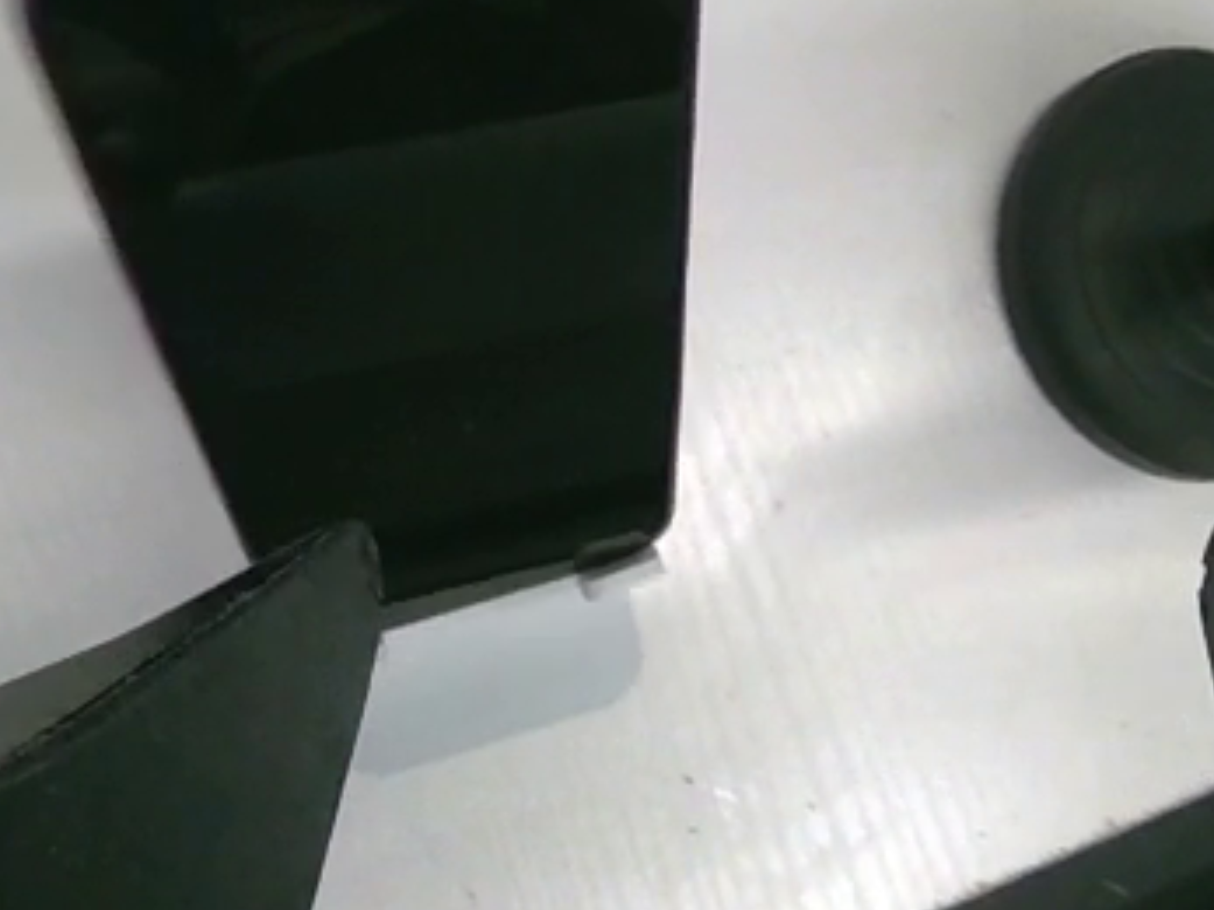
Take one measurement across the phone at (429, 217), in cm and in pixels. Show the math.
Real size ~ 6.9 cm
Edges: (121, 257), (687, 185)
Apparent size = sqrt((687 - 121)**2 + (257 - 185)**2) = 571 px
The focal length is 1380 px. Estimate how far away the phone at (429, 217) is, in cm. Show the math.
Distance = focal length * real size / apparent size = 1380 * 6.9 / 571 = 16.7 cm
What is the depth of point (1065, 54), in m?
0.351
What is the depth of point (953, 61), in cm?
34.1
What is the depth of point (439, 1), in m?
0.146
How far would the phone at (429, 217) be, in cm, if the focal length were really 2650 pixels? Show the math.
Distance = focal length * real size / apparent size = 2650 * 6.9 / 571 = 32.0 cm
